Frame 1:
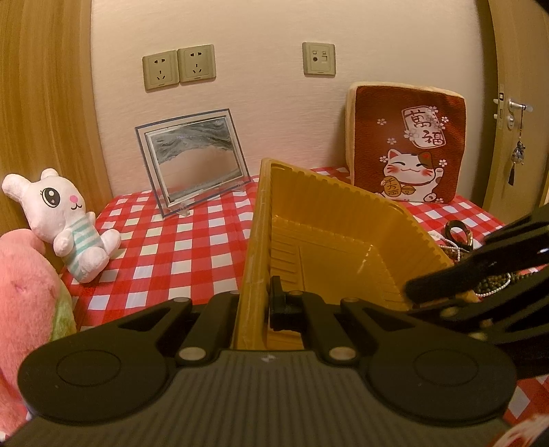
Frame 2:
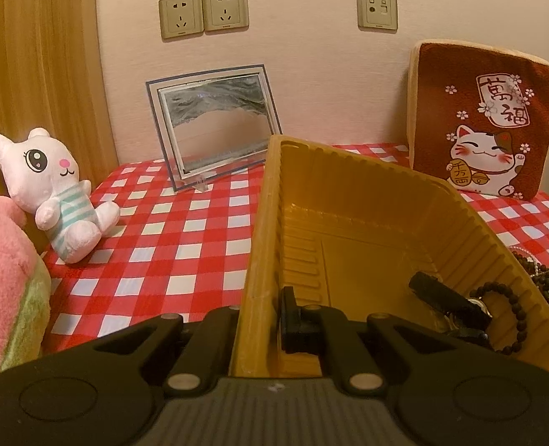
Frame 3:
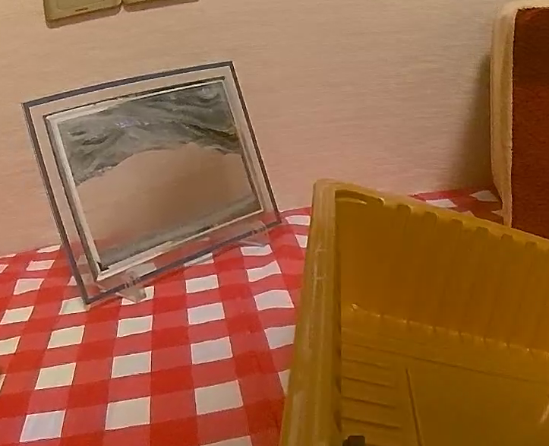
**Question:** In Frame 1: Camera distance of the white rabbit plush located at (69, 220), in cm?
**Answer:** 25.7 cm

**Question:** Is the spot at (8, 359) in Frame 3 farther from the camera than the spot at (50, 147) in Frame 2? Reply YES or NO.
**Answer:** YES

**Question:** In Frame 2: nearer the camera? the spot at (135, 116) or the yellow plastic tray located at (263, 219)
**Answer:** the yellow plastic tray located at (263, 219)

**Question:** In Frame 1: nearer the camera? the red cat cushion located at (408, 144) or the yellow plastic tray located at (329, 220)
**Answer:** the yellow plastic tray

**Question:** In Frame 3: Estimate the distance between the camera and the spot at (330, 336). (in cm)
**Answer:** 15.9 cm

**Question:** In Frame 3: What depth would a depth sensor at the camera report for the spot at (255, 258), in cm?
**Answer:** 52.4 cm

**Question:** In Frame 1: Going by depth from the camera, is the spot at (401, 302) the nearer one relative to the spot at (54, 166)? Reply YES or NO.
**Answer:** YES

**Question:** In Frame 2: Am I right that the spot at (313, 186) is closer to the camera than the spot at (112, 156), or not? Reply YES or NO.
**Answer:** YES

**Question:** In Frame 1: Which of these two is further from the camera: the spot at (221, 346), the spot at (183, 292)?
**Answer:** the spot at (183, 292)

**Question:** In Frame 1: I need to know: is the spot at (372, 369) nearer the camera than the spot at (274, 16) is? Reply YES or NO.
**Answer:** YES

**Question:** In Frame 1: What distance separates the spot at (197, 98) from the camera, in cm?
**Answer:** 53.6 cm

